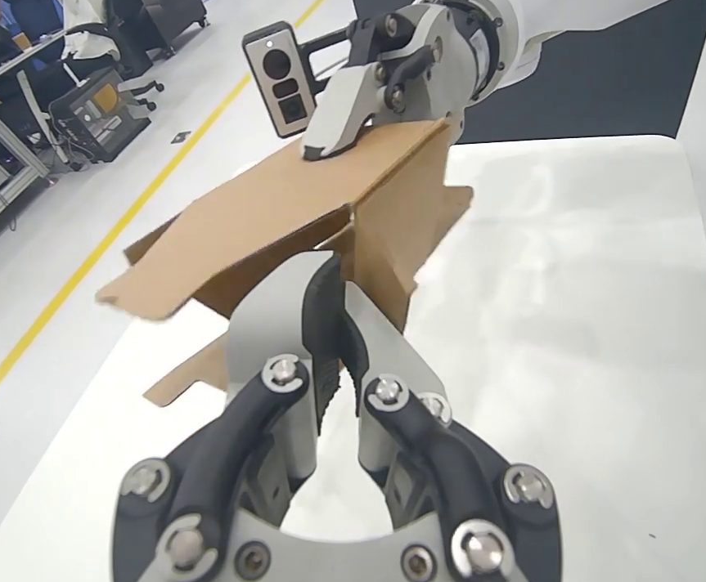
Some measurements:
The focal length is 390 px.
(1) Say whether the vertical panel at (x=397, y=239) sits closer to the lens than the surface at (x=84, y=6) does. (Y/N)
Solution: Y
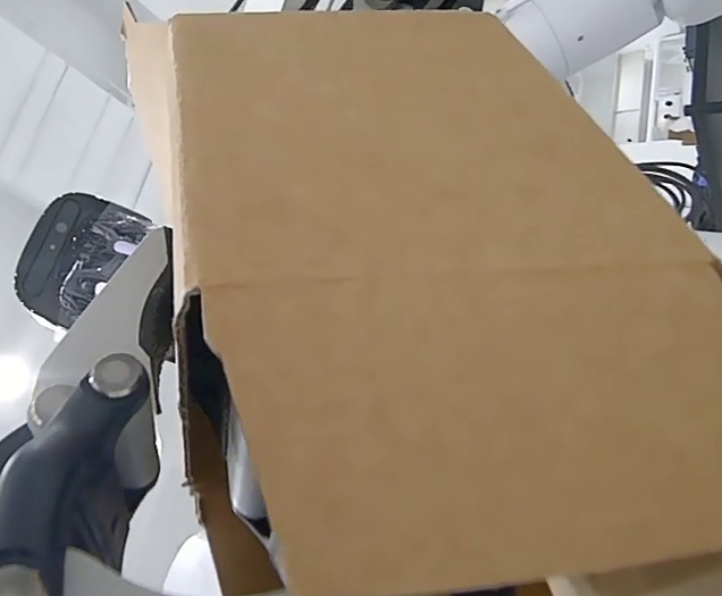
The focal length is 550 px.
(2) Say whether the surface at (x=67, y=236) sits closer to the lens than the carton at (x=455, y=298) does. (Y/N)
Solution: N
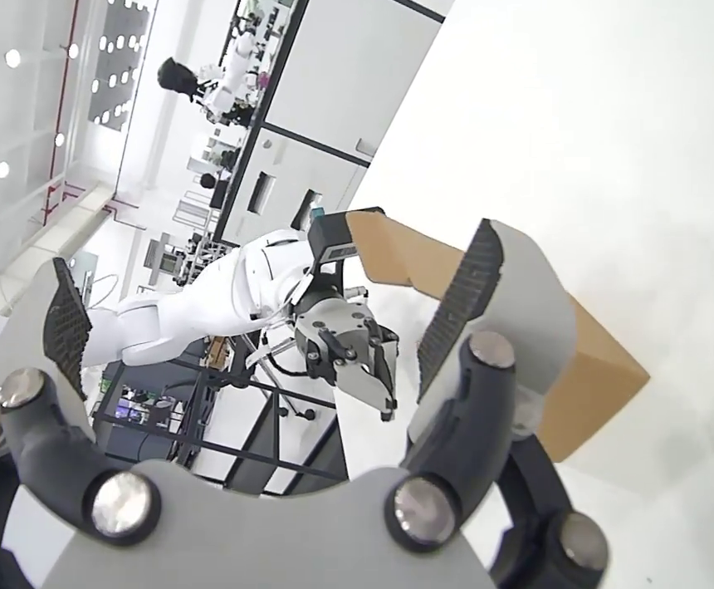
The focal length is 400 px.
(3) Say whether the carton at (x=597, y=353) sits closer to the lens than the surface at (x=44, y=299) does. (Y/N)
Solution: N
